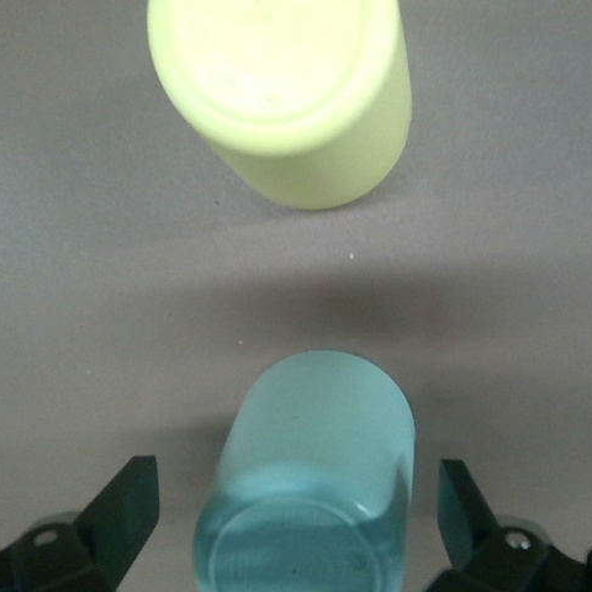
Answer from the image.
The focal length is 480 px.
Along the gripper's own up/down axis, how far is the pale green cup at pixel (295, 93) from the gripper's pointing line, in inches?
Up: 4.4 inches
